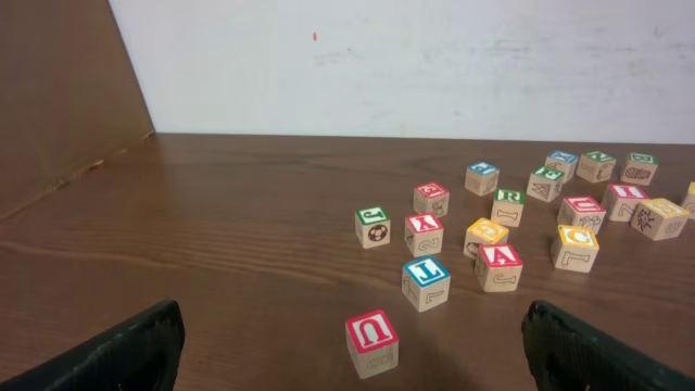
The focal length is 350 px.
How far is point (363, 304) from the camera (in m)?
0.307
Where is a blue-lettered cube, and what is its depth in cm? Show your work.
Position in the image: (481, 173)
Endpoints: (478, 194), (485, 161)
Apparent size = √((485 - 478)² + (194 - 161)²) = 34 px
Actual size ≈ 4.4 cm
Distance from the camera = focal length × actual size / apparent size = 350 × 4.4 / 34 = 45.3 cm
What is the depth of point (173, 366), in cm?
9.1
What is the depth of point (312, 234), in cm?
39.5
